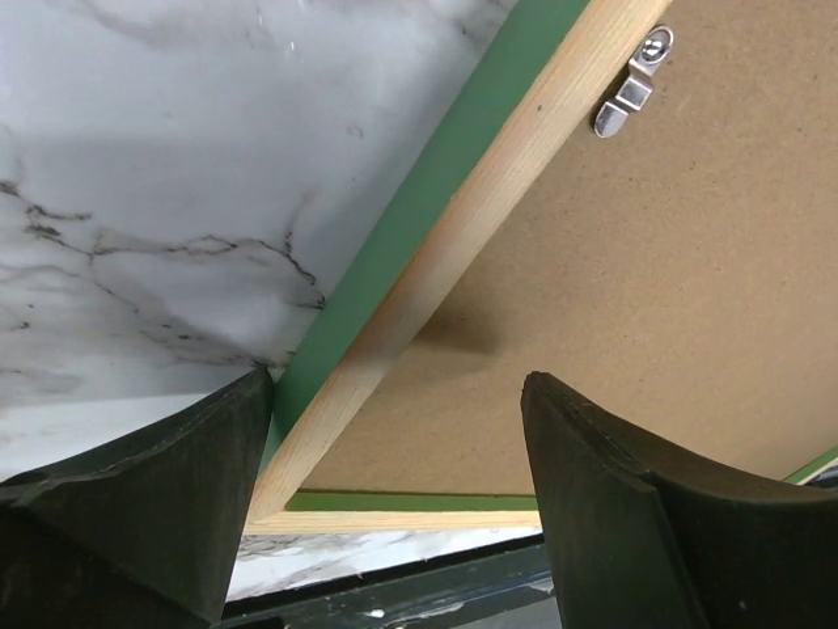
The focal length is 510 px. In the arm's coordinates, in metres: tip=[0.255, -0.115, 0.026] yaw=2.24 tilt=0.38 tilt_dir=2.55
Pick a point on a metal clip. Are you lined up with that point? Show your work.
Metal clip: pixel (633, 95)
Spot straight below the gripper: (392, 367)
Error right in the image: about 0.056 m
Error up in the image: about 0.076 m
Image right, in the arm's axes = (cos(yaw), sin(yaw)) = (cos(2.24), sin(2.24)) = (-0.620, 0.784)
Image up, in the arm's axes = (-sin(yaw), cos(yaw)) = (-0.784, -0.620)
Move = error right * image right + error up * image up = 0.056 * (-0.620, 0.784) + 0.076 * (-0.784, -0.620) = (-0.094, -0.003) m
Goal = tip + move = (0.255, -0.115) + (-0.094, -0.003) = (0.161, -0.118) m
Distance to move = sqrt((-0.094)^2 + (-0.003)^2) = 0.094 m
Lined up (within 0.02 m)? 0.094 >= 0.02, so no
